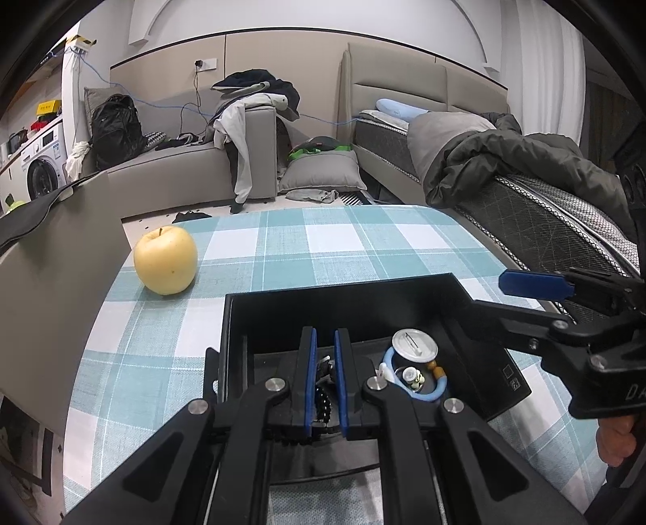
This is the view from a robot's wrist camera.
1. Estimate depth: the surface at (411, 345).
0.197 m
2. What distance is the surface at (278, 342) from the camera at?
0.193 m
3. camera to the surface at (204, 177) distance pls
1.085 m
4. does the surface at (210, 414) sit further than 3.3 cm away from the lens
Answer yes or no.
yes
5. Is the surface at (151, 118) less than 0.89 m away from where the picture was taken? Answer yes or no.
no
